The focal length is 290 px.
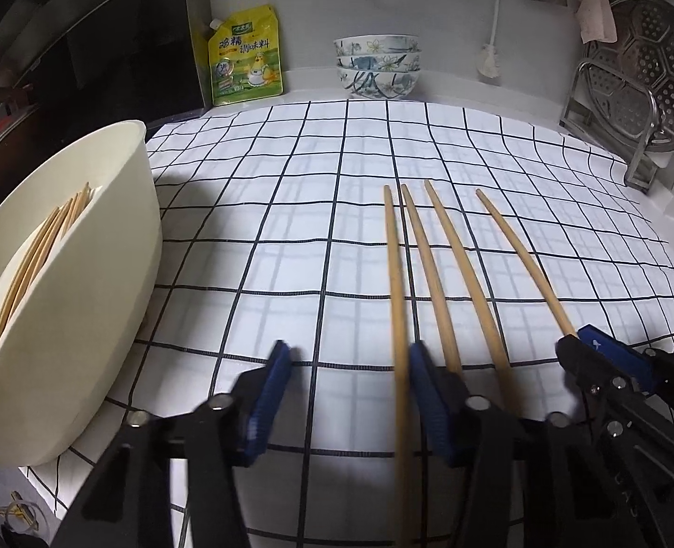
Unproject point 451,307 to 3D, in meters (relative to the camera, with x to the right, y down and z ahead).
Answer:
(0.059, 0.017, 0.140)

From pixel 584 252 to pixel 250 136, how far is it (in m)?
0.337

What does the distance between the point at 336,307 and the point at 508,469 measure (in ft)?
0.355

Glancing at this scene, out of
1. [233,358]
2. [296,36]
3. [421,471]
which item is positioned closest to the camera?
[421,471]

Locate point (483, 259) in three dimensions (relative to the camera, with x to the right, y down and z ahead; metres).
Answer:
(0.090, -0.009, 0.160)

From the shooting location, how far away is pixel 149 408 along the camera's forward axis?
106mm

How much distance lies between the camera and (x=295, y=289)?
0.151 m

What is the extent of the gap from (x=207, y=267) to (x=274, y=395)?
0.339 ft

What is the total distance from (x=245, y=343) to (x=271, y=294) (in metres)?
0.030

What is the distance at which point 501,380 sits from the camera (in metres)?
0.112

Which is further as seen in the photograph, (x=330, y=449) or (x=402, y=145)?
(x=402, y=145)

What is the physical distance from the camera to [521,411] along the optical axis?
0.102m

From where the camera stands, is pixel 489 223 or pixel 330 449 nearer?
pixel 330 449

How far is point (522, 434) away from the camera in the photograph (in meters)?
0.060

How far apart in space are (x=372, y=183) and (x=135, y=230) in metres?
0.167

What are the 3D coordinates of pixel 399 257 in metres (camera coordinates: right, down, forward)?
(0.036, -0.010, 0.163)

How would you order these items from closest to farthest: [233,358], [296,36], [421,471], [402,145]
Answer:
[421,471] → [233,358] → [402,145] → [296,36]

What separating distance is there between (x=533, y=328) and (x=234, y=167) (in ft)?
0.862

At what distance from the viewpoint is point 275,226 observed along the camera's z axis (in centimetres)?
18.5

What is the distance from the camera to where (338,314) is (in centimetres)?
14.1

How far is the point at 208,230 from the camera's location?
0.607 feet

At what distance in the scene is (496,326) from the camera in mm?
130
